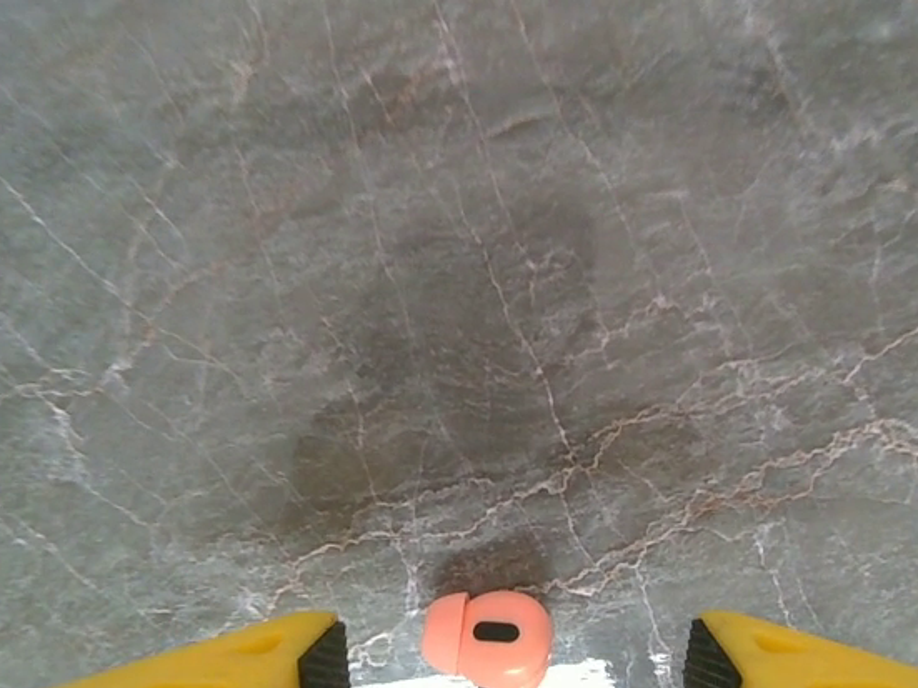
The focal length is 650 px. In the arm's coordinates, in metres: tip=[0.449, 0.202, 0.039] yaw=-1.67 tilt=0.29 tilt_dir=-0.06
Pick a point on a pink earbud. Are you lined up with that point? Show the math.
Pink earbud: pixel (487, 643)
Where the gripper would land: (517, 597)
Offset right in the picture: about -0.005 m
Offset up in the picture: about -0.007 m
Picture right, in the arm's axes = (cos(yaw), sin(yaw)) = (cos(-1.67), sin(-1.67)) = (-0.099, -0.995)
Picture up, in the arm's axes = (-sin(yaw), cos(yaw)) = (0.995, -0.099)
Move = offset right * picture right + offset up * picture up = -0.005 * (-0.099, -0.995) + (-0.007) * (0.995, -0.099) = (-0.006, 0.006) m
New position = tip + move = (0.449, 0.202) + (-0.006, 0.006) = (0.443, 0.208) m
Length of the move = sqrt((-0.006)^2 + 0.006^2) = 0.008 m
Lined up (within 0.02 m)? 0.008 < 0.02, so yes
